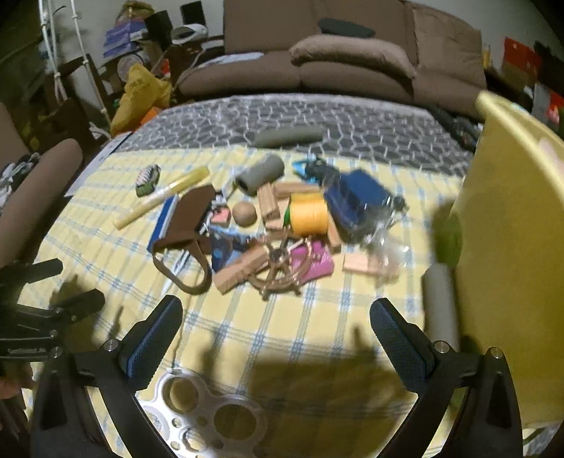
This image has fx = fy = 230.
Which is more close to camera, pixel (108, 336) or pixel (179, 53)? pixel (108, 336)
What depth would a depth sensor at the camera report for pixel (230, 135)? I'd say 35.2 cm.
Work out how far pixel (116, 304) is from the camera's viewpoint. About 17.2 cm.
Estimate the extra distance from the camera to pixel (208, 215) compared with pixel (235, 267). Around 3.6 cm deeper.
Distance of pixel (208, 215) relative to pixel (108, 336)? 15.9 cm
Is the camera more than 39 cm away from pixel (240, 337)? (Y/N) N
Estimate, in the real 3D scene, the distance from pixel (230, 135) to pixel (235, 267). roughly 25.8 cm
